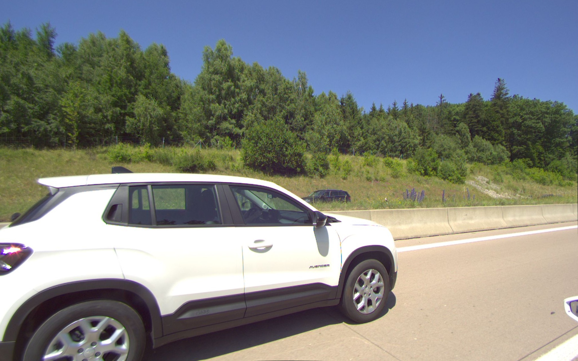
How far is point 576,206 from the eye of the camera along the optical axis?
51.8ft

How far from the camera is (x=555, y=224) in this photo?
11864mm

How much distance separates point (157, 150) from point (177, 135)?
36.1 ft

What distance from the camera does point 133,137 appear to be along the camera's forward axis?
39.4 meters

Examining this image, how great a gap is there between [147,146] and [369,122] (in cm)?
5120

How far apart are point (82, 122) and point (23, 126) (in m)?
7.15

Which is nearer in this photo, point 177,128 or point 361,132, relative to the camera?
point 177,128

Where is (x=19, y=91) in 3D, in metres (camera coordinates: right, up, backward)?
(-27.43, 8.83, -29.92)

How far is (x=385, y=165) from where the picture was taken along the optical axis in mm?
54881

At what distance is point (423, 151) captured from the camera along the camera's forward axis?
56742 mm

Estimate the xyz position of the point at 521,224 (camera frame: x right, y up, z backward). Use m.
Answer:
(9.04, -1.57, -11.65)

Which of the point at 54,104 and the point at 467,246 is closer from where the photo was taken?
the point at 467,246

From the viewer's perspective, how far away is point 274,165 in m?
41.3

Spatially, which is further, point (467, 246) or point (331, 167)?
point (331, 167)

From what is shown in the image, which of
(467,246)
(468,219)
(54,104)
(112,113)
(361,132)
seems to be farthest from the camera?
(361,132)

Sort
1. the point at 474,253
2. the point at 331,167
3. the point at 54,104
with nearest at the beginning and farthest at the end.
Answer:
the point at 474,253
the point at 54,104
the point at 331,167

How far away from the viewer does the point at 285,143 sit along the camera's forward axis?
127ft

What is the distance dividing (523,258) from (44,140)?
44.9 m

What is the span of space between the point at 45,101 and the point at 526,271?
4022 centimetres

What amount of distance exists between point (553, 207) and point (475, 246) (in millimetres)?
10651

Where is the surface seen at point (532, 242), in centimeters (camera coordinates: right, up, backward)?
(643, -155, -792)

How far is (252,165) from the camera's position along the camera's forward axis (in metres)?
39.2

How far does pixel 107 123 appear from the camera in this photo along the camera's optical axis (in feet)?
113
